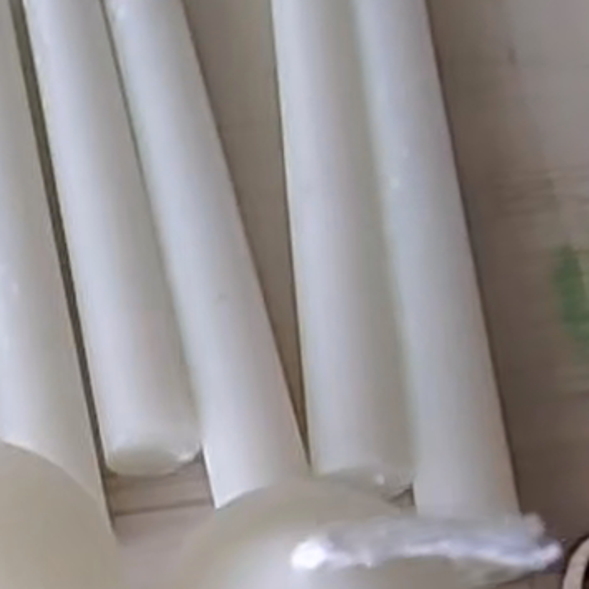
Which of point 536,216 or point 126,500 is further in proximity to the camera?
point 536,216

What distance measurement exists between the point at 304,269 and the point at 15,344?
9.6cm

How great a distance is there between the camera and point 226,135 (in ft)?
1.50

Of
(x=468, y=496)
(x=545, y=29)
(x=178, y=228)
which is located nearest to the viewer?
(x=468, y=496)

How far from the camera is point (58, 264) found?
412 millimetres

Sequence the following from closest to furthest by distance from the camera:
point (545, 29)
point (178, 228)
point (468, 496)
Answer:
1. point (468, 496)
2. point (178, 228)
3. point (545, 29)

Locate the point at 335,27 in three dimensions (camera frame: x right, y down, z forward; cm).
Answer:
(1.5, -9.9, 47.5)

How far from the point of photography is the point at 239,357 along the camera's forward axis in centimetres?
39.2

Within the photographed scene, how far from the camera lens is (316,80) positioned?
1.518 feet

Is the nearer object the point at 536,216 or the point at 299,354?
the point at 299,354

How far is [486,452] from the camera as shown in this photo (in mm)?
379

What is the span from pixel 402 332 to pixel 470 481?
0.172ft

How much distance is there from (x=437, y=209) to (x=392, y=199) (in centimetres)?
1.5

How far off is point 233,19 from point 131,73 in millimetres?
57

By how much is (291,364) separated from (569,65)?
0.18 meters

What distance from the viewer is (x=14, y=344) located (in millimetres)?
388

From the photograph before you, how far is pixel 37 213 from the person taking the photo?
1.384 feet

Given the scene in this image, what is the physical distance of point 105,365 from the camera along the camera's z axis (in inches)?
15.56

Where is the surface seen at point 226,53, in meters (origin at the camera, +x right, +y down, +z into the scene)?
(-0.026, -0.091, 0.479)

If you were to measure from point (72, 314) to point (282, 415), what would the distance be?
0.08m

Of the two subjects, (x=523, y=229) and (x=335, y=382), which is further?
(x=523, y=229)

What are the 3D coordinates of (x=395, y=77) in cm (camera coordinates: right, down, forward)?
(3.6, -7.8, 45.9)

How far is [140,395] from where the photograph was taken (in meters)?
0.39
